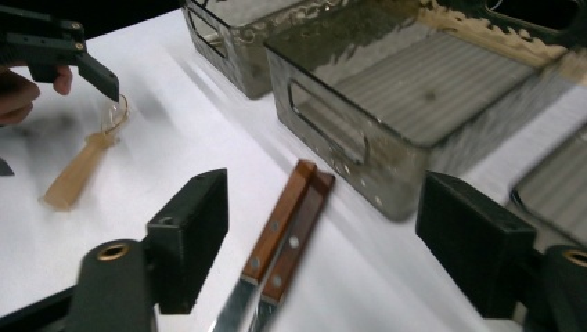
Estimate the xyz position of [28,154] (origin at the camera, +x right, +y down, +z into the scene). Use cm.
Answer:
(-25.6, -1.1, 28.9)

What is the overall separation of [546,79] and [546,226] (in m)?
0.148

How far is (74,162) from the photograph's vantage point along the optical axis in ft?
0.825

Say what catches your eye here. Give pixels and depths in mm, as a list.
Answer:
- knife (277,213): 206 mm

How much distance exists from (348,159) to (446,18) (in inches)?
10.44

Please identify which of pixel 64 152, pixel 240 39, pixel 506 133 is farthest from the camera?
pixel 64 152

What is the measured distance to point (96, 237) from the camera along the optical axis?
0.722ft

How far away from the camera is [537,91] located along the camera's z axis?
0.205m

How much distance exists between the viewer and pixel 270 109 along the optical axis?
29.6 cm

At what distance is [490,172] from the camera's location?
0.733ft

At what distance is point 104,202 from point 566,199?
33.9 cm

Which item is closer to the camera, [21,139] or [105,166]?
[105,166]

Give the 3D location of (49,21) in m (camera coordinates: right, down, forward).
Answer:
(-0.196, -0.116, 0.240)

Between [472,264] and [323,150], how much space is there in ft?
0.550

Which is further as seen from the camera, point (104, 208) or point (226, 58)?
point (226, 58)

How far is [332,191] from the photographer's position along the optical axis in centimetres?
22.6

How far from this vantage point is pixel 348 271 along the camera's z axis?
0.186 metres

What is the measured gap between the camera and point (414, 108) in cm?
27.6
